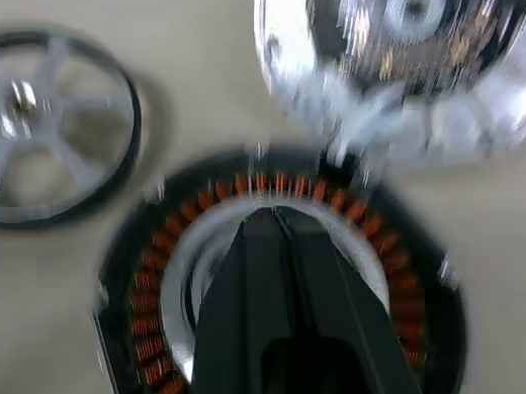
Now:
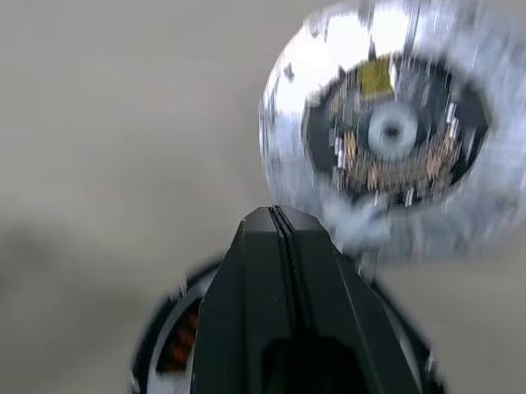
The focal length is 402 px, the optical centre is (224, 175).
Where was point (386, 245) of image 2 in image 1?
[399, 142]
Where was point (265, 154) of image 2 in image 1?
[261, 34]
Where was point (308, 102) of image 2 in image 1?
out of view
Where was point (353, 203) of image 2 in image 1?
[363, 95]
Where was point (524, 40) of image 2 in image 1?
out of view
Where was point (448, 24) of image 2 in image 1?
out of view
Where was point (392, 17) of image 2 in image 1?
out of view
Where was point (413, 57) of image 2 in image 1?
out of view
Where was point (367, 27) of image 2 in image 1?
out of view
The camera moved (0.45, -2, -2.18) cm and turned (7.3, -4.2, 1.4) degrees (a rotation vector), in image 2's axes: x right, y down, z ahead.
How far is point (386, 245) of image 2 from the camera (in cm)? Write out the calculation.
Same point in image 1: (399, 142)
Lens distortion: small
Corrected for the turn = (399, 142) rotated by (-7.3, 4.2, -1.4) degrees = (434, 188)
Shift in y = 188 - 245 = -57 px
Pixels from centre = 188 - 175 = 13 px
Depth = (focal length * move down - pixels from centre * move ahead) / shift = (402 * (-2) - 13 * (-2.18)) / (-57) = (-804 - (-28.34)) / (-57) = -775.66 / (-57) = 13.6 cm
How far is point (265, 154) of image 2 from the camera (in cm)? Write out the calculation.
Same point in image 1: (261, 34)
Lens distortion: small
Corrected for the turn = (261, 34) rotated by (-7.3, 4.2, -1.4) degrees = (286, 87)
Shift in y = 87 - 154 = -67 px
Pixels from centre = 87 - 175 = -88 px
Depth = (focal length * move down - pixels from centre * move ahead) / shift = (402 * (-2) - (-88) * (-2.18)) / (-67) = (-804 - 191.84) / (-67) = -995.84 / (-67) = 14.9 cm
